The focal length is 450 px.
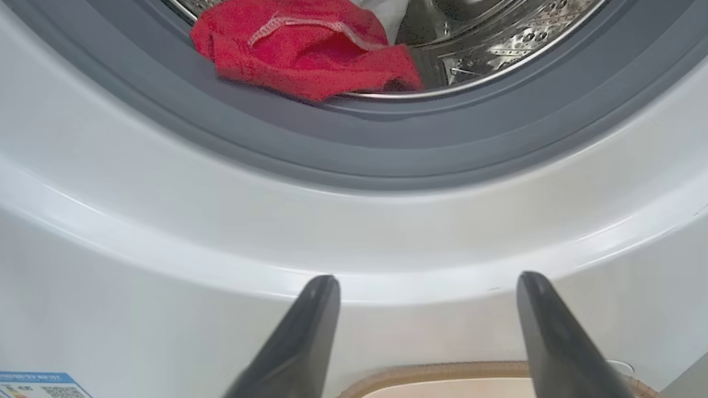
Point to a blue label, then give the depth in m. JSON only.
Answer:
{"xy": [50, 397], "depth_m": 0.416}

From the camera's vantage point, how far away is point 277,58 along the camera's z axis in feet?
0.871

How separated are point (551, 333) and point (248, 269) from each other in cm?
23.7

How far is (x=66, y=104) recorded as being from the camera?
0.729 feet

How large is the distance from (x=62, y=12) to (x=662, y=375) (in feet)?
1.655

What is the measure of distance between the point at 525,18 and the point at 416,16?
0.123 metres

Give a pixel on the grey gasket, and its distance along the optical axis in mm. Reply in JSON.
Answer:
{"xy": [389, 141], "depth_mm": 244}

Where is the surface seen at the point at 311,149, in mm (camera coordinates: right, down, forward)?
(-21, -26, 241)

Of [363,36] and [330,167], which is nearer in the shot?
[330,167]

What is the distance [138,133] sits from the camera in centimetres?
23.2

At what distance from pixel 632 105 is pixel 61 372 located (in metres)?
0.445

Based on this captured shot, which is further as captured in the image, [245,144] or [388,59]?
[388,59]

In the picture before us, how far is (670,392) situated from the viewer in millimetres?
439

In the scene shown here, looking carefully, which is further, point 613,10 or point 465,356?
point 465,356

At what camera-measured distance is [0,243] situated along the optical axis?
26.6 cm

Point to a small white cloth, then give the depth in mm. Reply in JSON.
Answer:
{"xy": [388, 5], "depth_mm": 432}

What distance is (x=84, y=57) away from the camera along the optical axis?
7.99 inches

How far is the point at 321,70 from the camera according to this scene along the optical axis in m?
0.270

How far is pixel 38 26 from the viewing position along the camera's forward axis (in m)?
0.195

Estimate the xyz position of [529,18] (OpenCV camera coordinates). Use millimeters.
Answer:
(194, -200, 476)
